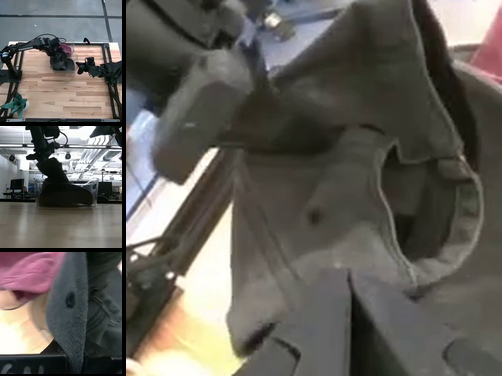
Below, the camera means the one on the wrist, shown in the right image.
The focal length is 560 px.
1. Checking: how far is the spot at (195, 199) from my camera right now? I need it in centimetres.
73.6
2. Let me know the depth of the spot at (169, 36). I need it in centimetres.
26.9
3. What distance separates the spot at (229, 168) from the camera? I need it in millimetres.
731
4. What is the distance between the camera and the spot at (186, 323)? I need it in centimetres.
60.0
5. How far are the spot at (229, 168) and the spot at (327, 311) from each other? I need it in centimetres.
65.9
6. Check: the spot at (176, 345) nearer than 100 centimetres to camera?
yes
